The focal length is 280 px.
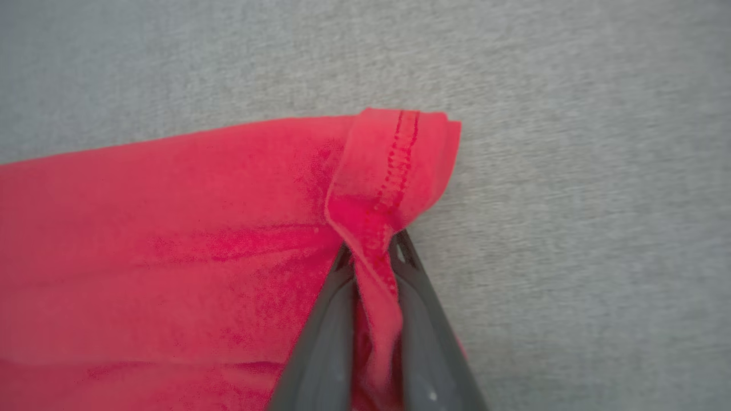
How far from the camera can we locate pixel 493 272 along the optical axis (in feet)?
0.326

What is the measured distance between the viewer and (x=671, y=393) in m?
0.090

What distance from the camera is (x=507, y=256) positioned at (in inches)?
3.90

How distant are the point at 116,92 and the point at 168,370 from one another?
4.91 inches

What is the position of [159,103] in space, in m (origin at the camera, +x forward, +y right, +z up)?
(0.123, -0.090, 0.044)

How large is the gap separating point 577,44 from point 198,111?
0.151 metres

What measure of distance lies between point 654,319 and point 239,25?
0.639ft

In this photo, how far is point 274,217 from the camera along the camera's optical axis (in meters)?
0.101

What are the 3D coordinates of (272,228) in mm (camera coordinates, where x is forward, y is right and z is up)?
(102, -33, -9)

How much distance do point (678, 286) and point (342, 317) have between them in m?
0.116

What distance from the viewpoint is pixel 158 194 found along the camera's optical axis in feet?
0.355

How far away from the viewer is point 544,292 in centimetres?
9.7

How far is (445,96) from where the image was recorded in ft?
0.345

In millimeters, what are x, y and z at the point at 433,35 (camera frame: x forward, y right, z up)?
(108, 27, 65)

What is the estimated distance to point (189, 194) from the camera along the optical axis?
106 mm

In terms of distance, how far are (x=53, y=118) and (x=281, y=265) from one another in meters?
0.144

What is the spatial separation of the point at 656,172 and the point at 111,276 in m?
0.209

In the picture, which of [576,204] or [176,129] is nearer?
[576,204]

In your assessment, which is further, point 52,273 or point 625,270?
point 52,273

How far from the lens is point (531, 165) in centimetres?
10.0
